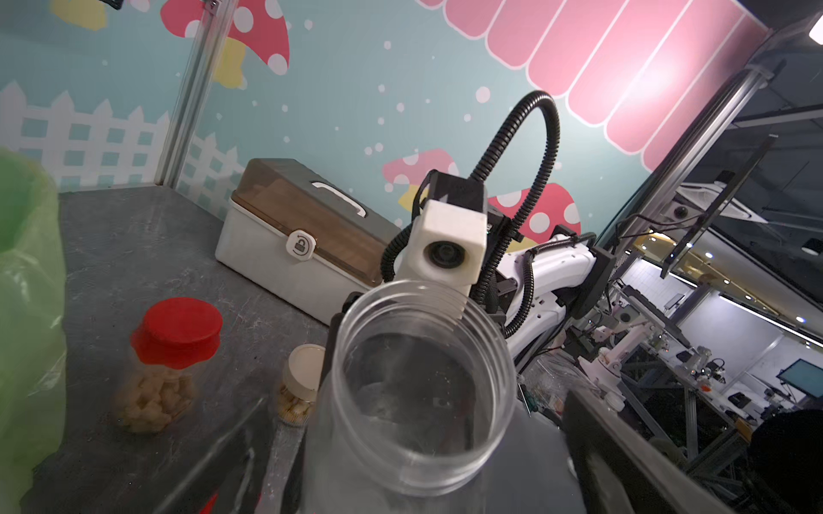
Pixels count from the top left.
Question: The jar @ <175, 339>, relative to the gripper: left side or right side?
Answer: Left

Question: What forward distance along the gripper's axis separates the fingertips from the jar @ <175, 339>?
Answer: 142 millimeters

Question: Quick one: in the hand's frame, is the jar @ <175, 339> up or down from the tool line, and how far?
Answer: Down 105 millimeters

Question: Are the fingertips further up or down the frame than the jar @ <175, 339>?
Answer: Down

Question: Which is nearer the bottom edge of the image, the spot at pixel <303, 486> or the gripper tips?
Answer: The spot at pixel <303, 486>

